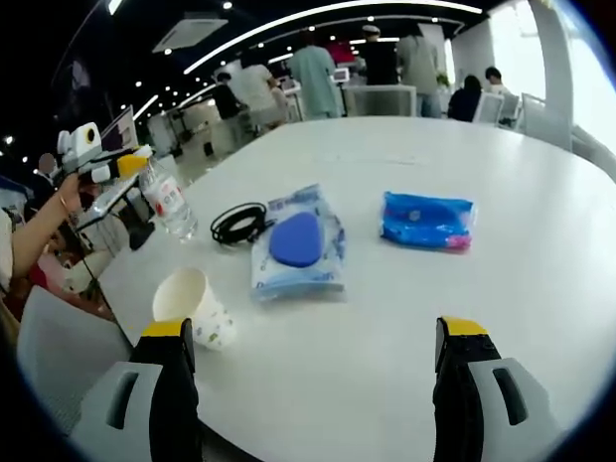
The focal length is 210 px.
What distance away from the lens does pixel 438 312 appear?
173 mm

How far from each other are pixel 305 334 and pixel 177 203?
265 mm

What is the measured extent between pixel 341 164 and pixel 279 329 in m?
0.407

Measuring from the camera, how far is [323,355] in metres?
0.172

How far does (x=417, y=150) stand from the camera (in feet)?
1.601

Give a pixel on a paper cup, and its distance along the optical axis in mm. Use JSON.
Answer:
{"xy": [195, 306], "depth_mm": 150}

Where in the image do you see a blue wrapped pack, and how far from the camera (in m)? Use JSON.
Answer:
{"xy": [428, 221], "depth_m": 0.253}

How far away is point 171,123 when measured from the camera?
373.3cm

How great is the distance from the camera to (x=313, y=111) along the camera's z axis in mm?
1867

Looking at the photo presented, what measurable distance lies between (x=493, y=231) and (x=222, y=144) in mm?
4473

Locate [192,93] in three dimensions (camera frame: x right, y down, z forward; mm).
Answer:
(-2883, -3375, 3809)

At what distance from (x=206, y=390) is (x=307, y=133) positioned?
0.898m

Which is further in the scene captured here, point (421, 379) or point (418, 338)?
point (418, 338)

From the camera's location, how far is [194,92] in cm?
381.3

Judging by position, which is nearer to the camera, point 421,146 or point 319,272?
point 319,272

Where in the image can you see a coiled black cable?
(238, 223)

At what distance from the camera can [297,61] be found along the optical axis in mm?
1535

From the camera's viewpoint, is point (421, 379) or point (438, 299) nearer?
point (421, 379)

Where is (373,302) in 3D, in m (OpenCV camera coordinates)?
(0.068, 0.075, 0.205)

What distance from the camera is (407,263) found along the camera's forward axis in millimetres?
231
